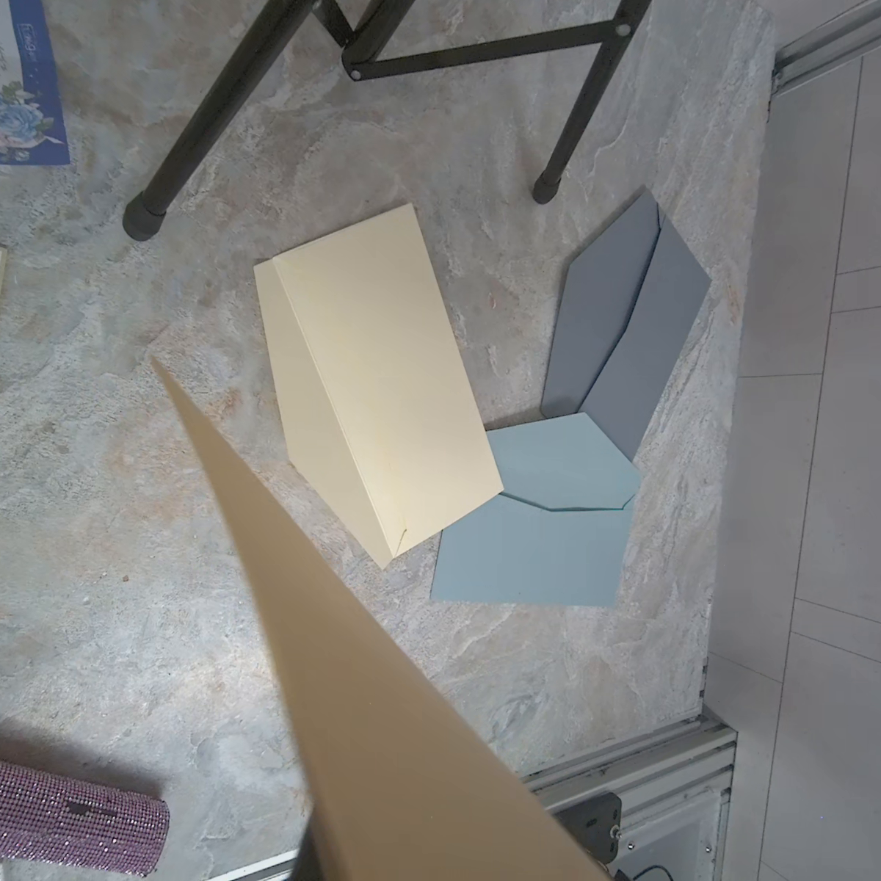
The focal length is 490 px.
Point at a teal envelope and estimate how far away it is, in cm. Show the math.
Pixel: (538, 545)
Endpoints: (523, 602), (557, 418)
Size in the image = √((557 - 523)² + (602 - 418)²) = 187 px
Actual size ≈ 15.7 cm
Distance from the camera = focal length × actual size / size in the image = 490 × 15.7 / 187 = 41.1 cm
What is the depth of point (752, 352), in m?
0.590
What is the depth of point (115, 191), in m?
0.277
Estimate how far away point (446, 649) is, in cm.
41.6
